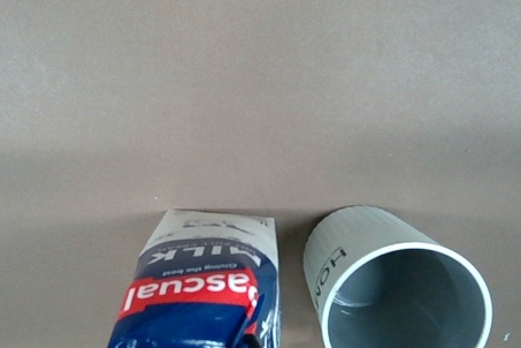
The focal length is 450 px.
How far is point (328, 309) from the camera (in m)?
0.219
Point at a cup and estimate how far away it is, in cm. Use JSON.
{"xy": [403, 309], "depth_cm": 28.9}
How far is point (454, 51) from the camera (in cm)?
27.9
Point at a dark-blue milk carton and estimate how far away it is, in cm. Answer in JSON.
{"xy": [204, 292], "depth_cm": 15.3}
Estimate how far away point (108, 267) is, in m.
0.323
